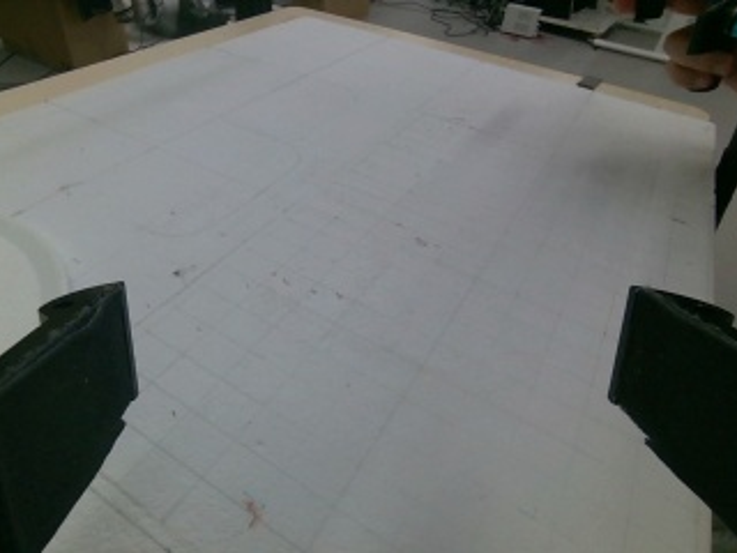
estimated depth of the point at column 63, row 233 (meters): 0.27
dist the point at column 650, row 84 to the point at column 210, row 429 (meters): 3.17
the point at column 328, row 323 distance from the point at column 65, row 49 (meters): 2.24
